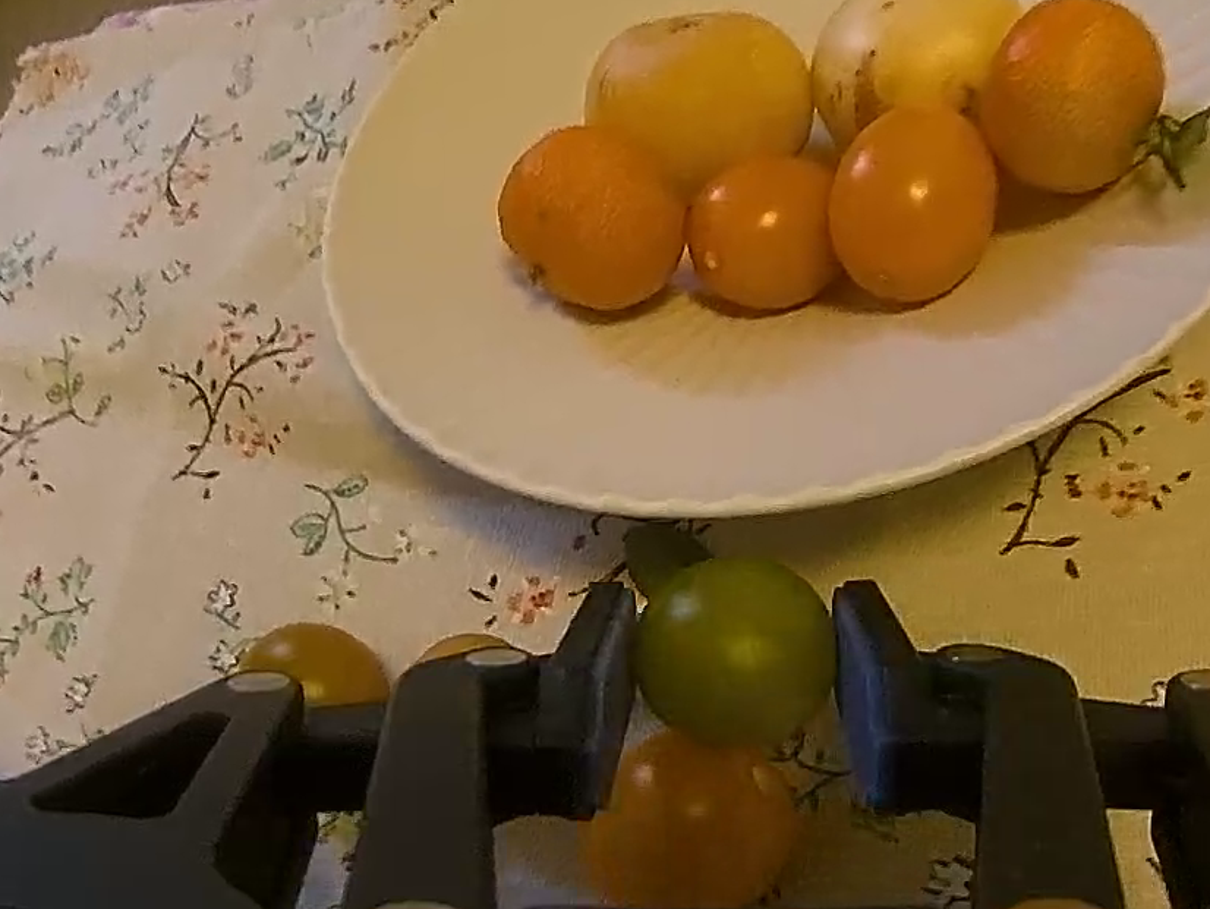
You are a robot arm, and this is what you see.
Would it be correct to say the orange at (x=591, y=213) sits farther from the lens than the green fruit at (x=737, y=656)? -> yes
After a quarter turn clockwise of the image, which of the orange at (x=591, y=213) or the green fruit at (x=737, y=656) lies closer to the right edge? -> the orange
